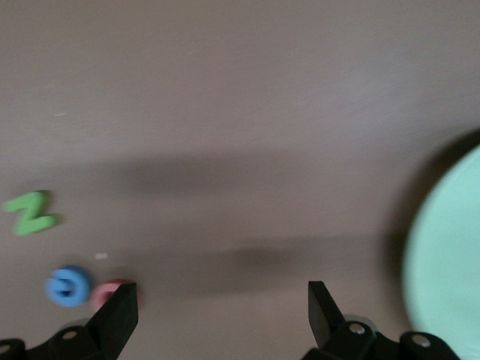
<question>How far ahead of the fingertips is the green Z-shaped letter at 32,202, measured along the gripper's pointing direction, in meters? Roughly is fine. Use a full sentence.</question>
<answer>In the gripper's forward direction, the gap from the tips to the green Z-shaped letter at 32,202 measures 0.06 meters.</answer>
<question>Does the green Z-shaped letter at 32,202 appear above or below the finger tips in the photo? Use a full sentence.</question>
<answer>In the photo, the green Z-shaped letter at 32,202 is above the finger tips.</answer>
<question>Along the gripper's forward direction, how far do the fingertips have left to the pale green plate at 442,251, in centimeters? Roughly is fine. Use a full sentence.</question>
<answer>The gripper's remaining advance to be level with the pale green plate at 442,251 is 4 centimeters.</answer>
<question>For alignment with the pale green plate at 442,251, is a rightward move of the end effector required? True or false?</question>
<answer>True.</answer>
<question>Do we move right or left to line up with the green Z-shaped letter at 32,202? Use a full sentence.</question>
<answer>The side of the gripper that the green Z-shaped letter at 32,202 is on is the left.</answer>
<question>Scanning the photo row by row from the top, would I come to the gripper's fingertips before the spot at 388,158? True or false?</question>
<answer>False.</answer>
